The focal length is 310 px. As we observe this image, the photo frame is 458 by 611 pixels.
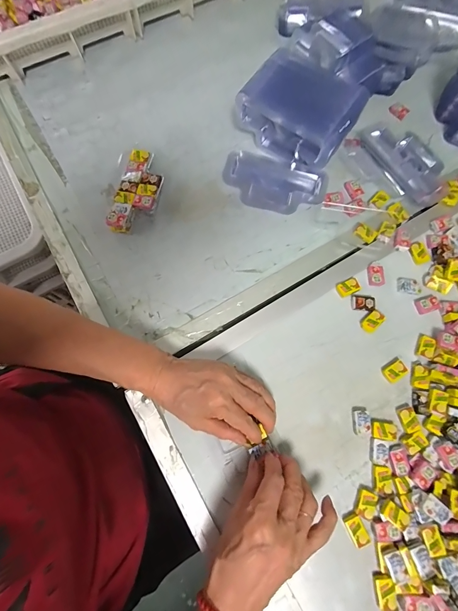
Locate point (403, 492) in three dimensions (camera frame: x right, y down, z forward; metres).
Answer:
(0.182, 0.195, 0.325)

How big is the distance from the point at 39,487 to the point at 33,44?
2.001ft

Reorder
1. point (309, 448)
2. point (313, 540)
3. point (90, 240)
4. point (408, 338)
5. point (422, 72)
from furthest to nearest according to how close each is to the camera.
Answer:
point (422, 72) > point (90, 240) > point (408, 338) > point (309, 448) > point (313, 540)

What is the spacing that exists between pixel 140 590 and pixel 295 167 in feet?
2.006

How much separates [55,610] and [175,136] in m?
0.521

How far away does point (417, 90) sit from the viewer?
1.600ft

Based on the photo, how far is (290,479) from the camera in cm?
29.2

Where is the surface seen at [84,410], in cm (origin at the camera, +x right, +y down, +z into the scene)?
(-17.0, 12.3, 36.5)

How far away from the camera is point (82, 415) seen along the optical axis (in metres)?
0.357

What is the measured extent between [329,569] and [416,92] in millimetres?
650

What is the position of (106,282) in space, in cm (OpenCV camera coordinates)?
(-15.8, -3.0, 40.1)

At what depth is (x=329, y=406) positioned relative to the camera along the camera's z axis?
1.150 ft

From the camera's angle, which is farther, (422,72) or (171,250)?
(422,72)

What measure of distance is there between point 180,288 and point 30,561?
28.0 cm

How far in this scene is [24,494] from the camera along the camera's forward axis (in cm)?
21.7

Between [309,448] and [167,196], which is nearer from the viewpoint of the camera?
[309,448]

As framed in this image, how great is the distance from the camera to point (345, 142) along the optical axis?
0.456 m

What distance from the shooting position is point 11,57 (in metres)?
0.472

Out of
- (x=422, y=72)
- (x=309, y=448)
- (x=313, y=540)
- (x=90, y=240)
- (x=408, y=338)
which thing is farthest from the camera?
(x=422, y=72)

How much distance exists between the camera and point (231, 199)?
0.429 metres

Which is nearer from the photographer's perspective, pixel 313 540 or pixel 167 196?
pixel 313 540

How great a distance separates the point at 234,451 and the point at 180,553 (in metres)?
0.233

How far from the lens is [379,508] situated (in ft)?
1.052
